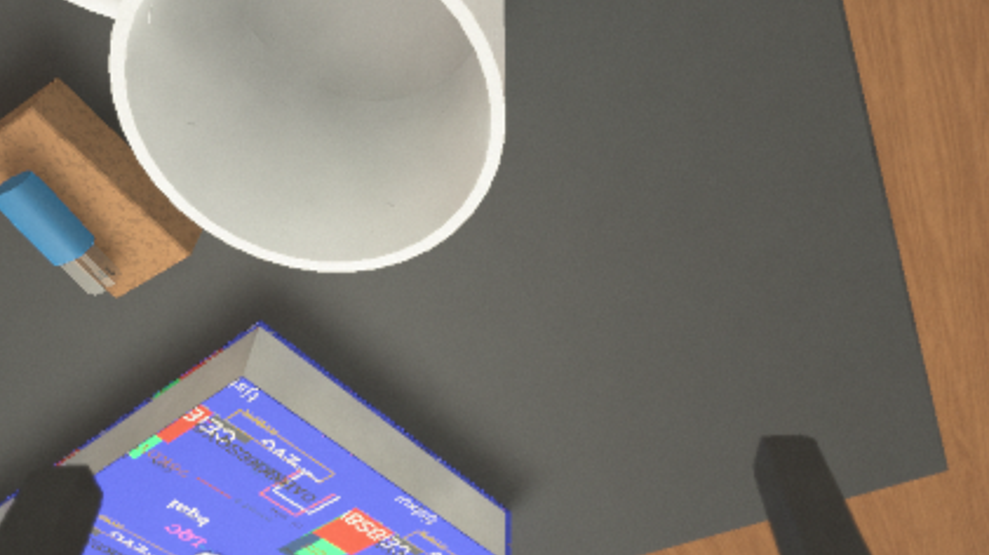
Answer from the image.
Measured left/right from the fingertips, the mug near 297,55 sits 4.9 cm to the left.
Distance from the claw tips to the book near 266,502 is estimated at 27.4 cm.
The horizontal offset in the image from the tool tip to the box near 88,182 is 12.0 cm to the left.
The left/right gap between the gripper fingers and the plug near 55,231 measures 13.0 cm to the left.
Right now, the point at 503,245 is 20.7 cm from the gripper tips.
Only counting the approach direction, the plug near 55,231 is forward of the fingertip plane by 15.4 cm.
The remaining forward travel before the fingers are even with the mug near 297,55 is 18.1 cm.
